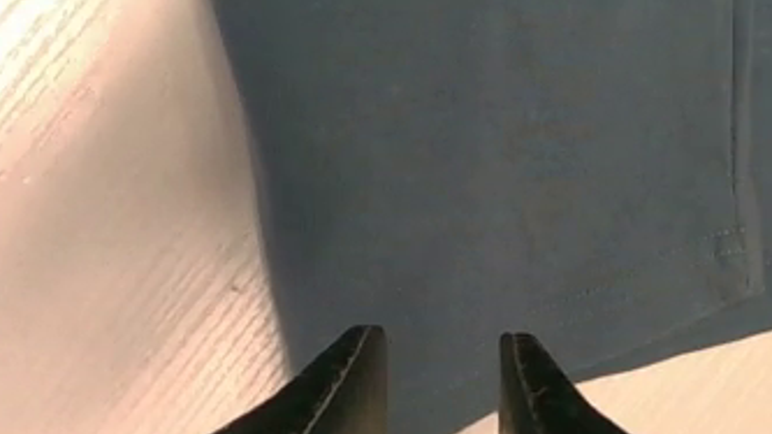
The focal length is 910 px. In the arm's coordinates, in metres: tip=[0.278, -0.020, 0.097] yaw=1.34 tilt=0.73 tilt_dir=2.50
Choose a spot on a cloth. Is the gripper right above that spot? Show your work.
Cloth: at (652, 1)
Going straight down, the gripper lands at: (343, 245)
Offset right in the picture ≈ 0.082 m
Offset up in the picture ≈ 0.059 m
Picture right, in the arm's axes = (cos(yaw), sin(yaw)) = (cos(1.34), sin(1.34)) = (0.229, 0.973)
Picture up, in the arm's axes = (-sin(yaw), cos(yaw)) = (-0.973, 0.229)
Move = offset right · picture right + offset up · picture up = 0.082 · (0.229, 0.973) + 0.059 · (-0.973, 0.229) = (-0.039, 0.093) m
Goal = tip + move = (0.278, -0.020) + (-0.039, 0.093) = (0.239, 0.073) m
Distance to move = √((-0.039)² + 0.093²) = 0.101 m
Lined up (within 0.02 m)? 0.101 ≥ 0.02, so no
